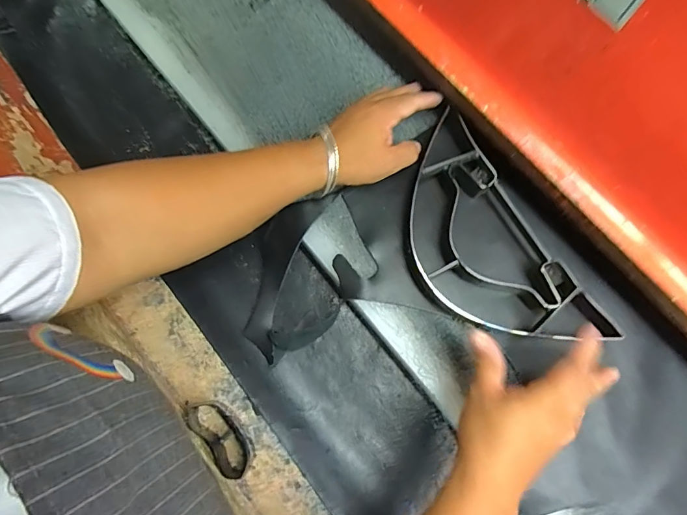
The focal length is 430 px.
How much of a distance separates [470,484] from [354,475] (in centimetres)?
13.6

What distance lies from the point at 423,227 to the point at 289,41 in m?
0.263

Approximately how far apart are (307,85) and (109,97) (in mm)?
241

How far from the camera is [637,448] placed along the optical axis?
398mm

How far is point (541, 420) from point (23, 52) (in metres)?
0.648

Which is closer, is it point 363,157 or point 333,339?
point 363,157

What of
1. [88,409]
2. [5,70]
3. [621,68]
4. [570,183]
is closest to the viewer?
[88,409]

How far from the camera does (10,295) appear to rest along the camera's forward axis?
24.6cm

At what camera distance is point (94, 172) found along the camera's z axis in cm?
32.4

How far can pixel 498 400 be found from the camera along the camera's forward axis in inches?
13.28

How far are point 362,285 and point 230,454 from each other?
0.206 metres

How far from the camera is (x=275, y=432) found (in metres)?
0.420

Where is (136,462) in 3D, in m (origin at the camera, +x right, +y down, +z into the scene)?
(-0.105, 0.104, 0.221)

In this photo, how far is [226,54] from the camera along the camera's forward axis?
49.6 centimetres

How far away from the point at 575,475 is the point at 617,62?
0.348 meters

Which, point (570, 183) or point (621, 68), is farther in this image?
point (570, 183)

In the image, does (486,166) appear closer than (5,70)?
Yes

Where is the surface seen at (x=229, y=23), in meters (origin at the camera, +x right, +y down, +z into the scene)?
(-0.133, -0.273, 0.506)

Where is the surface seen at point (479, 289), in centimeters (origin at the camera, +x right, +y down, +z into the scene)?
(13.8, 3.2, 43.9)

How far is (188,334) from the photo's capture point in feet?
1.451

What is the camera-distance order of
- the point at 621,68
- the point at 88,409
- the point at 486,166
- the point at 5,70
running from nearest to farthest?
the point at 88,409 < the point at 621,68 < the point at 486,166 < the point at 5,70

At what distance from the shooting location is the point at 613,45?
29.4 centimetres

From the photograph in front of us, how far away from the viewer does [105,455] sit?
0.207m
